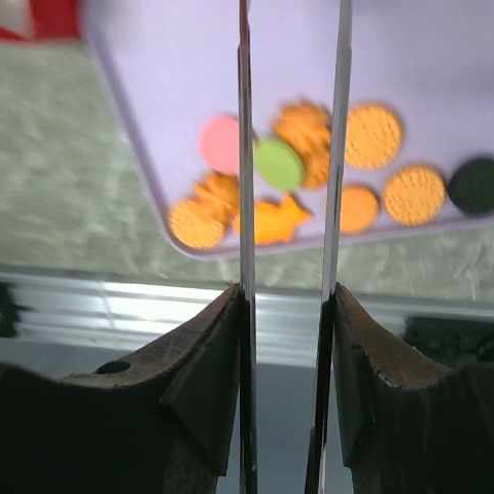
**Question:** A card covers exactly one half of the image, right or left. Which half must it be if the part of the tray at x=462, y=67 is showing?
**Answer:** Left.

**Question:** In which direction, rightward or leftward from the camera, would a sideways sweep of the green cookie at x=277, y=164 bring it into contact with the orange flower cookie at x=414, y=192?
**Answer:** Rightward.

**Question:** Should a gripper that must stay clear of the orange flower cookie at x=414, y=192 avoid moving right from the pink cookie at x=219, y=134, as seen by the camera?
**Answer:** Yes.

